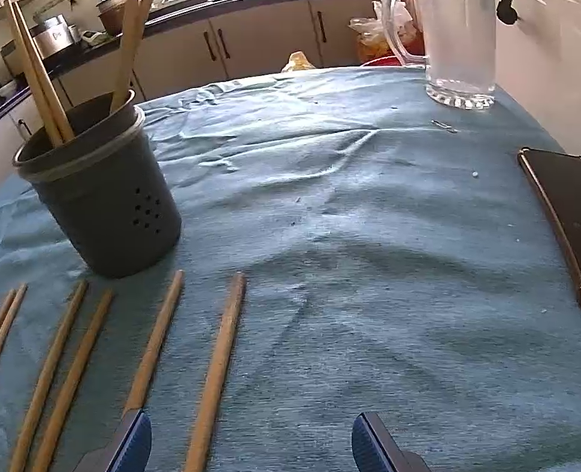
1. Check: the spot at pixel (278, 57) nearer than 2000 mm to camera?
yep
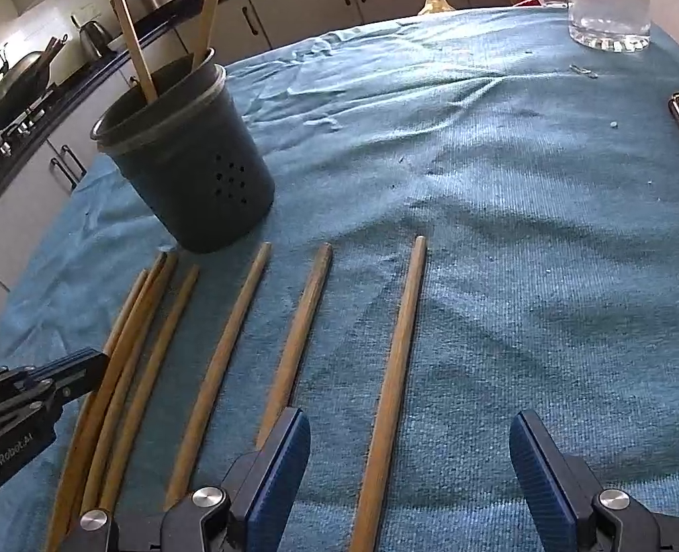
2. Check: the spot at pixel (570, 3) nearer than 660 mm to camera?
yep
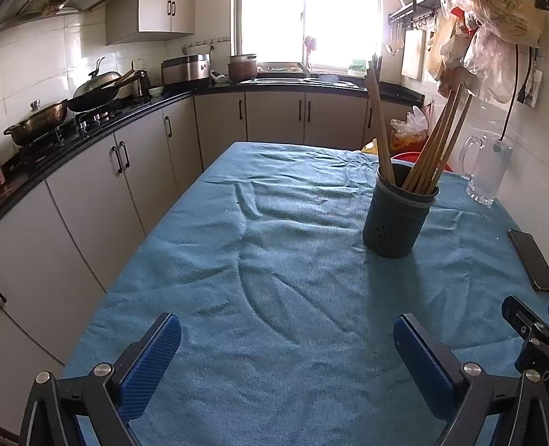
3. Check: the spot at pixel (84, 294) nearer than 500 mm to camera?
nope
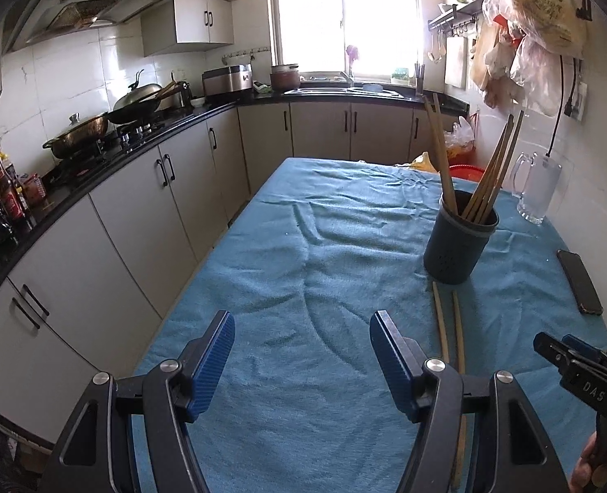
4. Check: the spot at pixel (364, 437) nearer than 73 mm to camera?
nope
